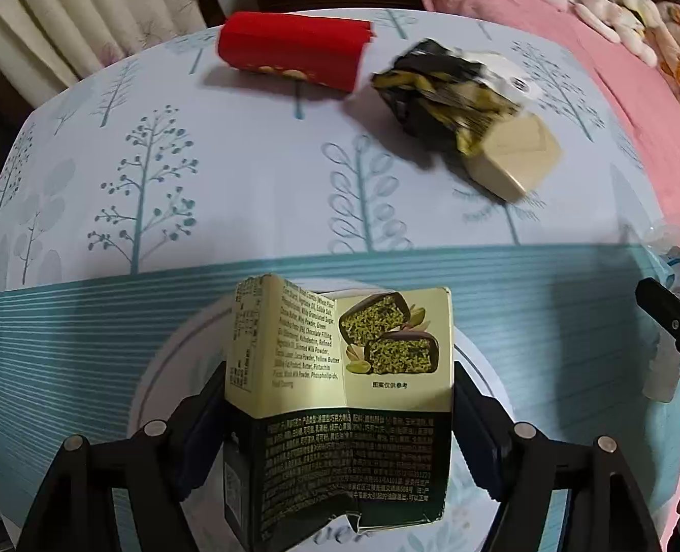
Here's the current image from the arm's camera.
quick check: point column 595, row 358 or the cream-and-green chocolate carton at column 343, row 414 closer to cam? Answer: The cream-and-green chocolate carton at column 343, row 414
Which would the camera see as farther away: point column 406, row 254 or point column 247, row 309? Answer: Point column 406, row 254
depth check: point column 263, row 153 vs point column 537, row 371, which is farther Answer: Point column 263, row 153
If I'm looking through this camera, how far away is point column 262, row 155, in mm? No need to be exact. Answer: About 150 mm
